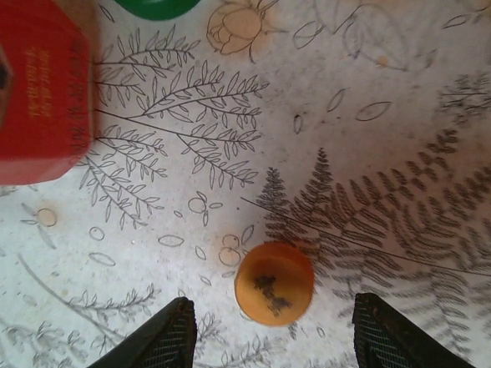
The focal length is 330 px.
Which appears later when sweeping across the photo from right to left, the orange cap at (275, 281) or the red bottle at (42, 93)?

the red bottle

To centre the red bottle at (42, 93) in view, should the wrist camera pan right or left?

left

